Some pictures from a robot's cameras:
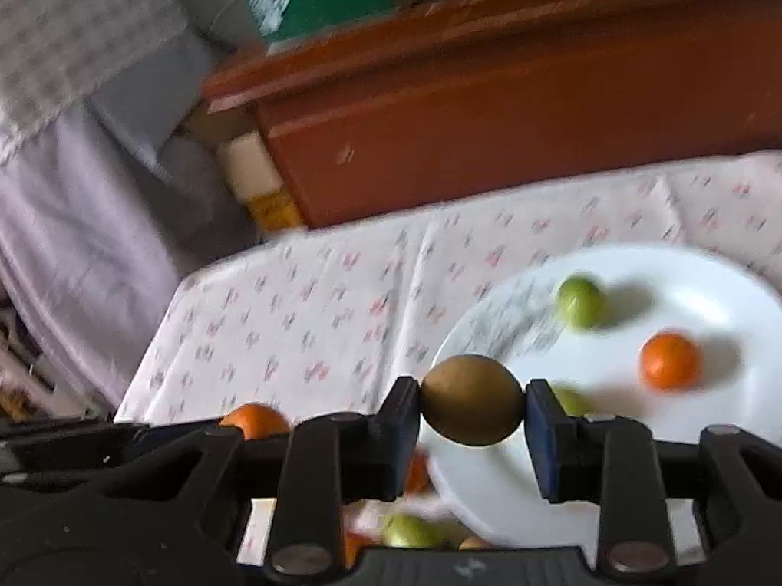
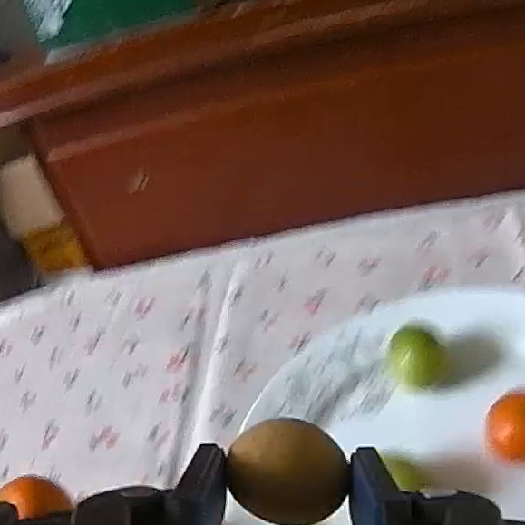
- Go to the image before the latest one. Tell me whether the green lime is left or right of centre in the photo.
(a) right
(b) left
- (a)
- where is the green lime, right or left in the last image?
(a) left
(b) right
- (b)
